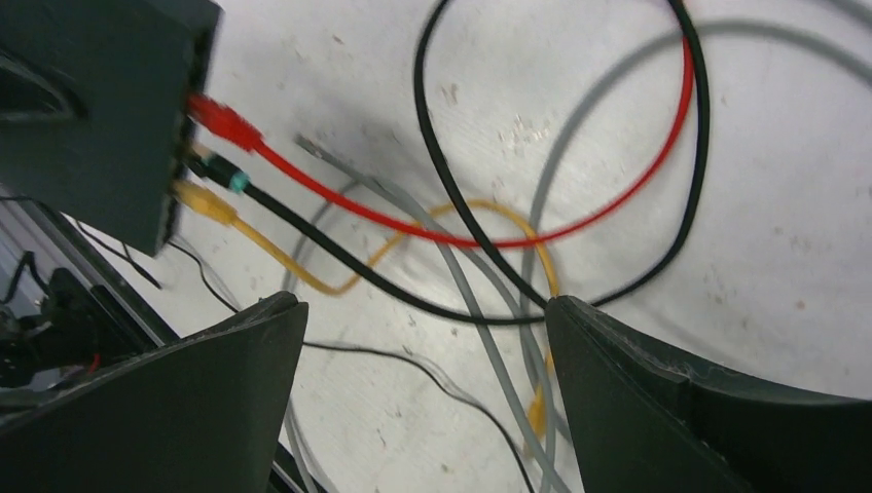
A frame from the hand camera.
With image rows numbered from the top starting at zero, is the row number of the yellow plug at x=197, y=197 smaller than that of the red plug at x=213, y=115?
no
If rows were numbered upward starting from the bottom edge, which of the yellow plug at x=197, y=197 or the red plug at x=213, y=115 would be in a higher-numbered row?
the red plug
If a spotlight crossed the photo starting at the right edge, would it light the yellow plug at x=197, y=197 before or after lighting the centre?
after
